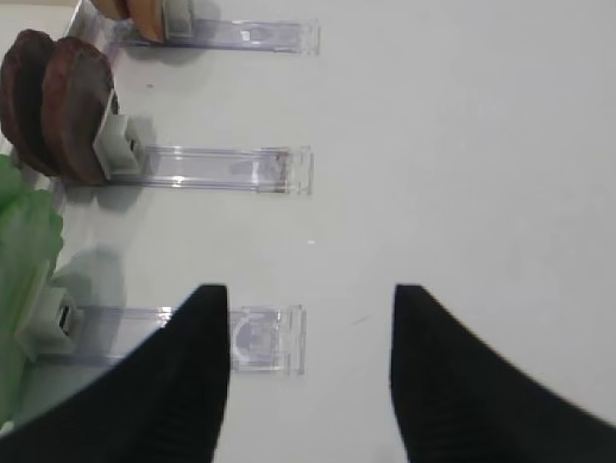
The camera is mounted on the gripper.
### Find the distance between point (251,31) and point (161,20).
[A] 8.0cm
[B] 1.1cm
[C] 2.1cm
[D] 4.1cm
A

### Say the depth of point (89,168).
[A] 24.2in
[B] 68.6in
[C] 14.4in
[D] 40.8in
C

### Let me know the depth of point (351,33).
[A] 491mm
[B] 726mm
A

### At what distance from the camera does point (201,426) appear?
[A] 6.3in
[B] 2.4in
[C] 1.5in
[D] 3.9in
D

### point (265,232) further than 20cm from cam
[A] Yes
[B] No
A

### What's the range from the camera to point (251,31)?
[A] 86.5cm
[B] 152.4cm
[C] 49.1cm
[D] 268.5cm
C

